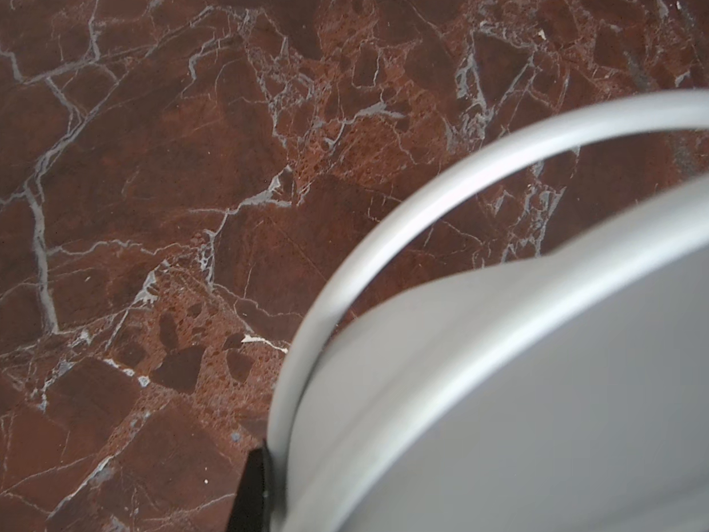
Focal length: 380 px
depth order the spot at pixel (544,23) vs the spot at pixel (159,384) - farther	spot at pixel (544,23)
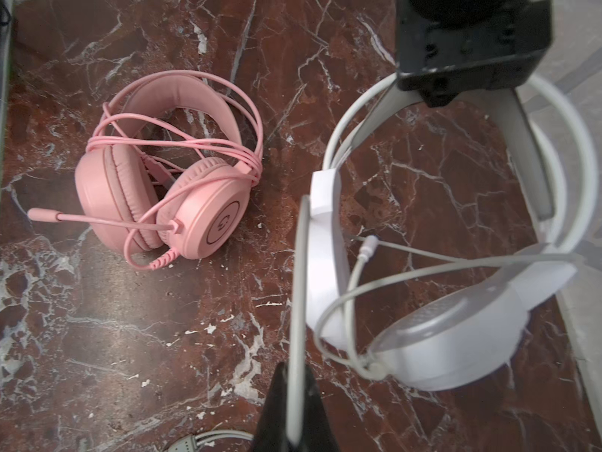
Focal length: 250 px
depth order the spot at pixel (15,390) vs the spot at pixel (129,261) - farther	spot at pixel (15,390)
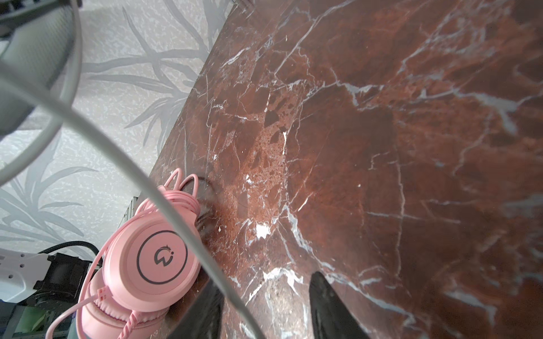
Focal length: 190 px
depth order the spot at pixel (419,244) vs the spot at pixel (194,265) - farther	spot at pixel (194,265)
